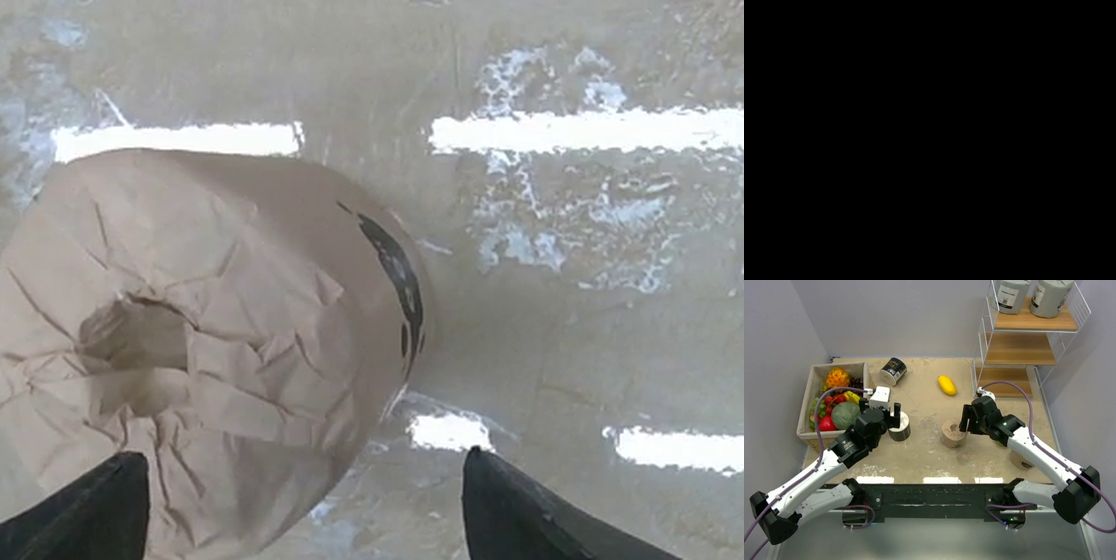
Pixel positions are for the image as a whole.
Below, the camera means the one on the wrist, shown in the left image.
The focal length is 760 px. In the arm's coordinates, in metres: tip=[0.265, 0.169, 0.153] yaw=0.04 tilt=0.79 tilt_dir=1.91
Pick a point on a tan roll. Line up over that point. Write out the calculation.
Tan roll: at (201, 366)
Spot straight below the gripper: (344, 431)
Offset right in the image ≈ -0.031 m
Offset up in the image ≈ 0.016 m
Image right, in the arm's axes = (cos(yaw), sin(yaw)) = (cos(0.04), sin(0.04)) = (0.999, 0.040)
Image up, in the arm's axes = (-sin(yaw), cos(yaw)) = (-0.040, 0.999)
Move = offset right * image right + offset up * image up = -0.031 * (0.999, 0.040) + 0.016 * (-0.040, 0.999) = (-0.032, 0.015) m
Target = tip + move = (0.265, 0.169) + (-0.032, 0.015) = (0.233, 0.184) m
Distance to move = sqrt((-0.032)^2 + 0.015^2) = 0.035 m
Lined up before the move (within 0.02 m)? 0.035 >= 0.02, so no
